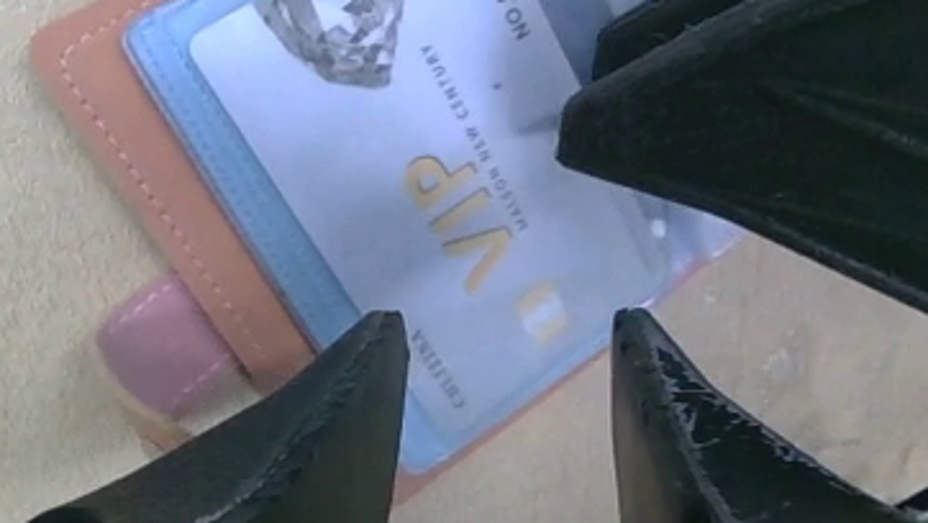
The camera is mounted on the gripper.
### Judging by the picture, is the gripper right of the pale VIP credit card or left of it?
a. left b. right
b

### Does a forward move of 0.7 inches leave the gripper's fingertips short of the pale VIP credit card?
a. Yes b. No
a

